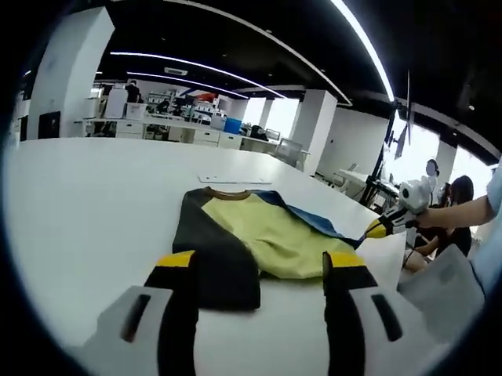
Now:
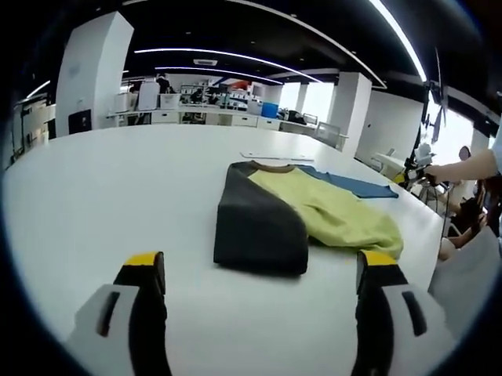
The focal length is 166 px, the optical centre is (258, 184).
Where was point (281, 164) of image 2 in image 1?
[237, 189]
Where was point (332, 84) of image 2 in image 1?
[297, 100]
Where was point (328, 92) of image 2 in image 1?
[292, 108]
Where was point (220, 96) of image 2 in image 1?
[186, 108]
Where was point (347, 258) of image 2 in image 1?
[302, 288]
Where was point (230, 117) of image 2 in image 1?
[193, 131]
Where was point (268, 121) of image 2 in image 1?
[230, 136]
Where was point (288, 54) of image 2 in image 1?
[257, 69]
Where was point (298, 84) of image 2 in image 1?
[263, 99]
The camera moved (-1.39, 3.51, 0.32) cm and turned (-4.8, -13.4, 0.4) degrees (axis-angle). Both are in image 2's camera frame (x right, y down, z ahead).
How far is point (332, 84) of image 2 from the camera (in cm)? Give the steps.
Same point in image 1: (297, 100)
Lens distortion: too large to triangulate
Estimated depth ≈ 440.4 cm
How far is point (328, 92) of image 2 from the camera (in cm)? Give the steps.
Same point in image 1: (292, 108)
Lens distortion: too large to triangulate
Estimated depth ≈ 463.0 cm
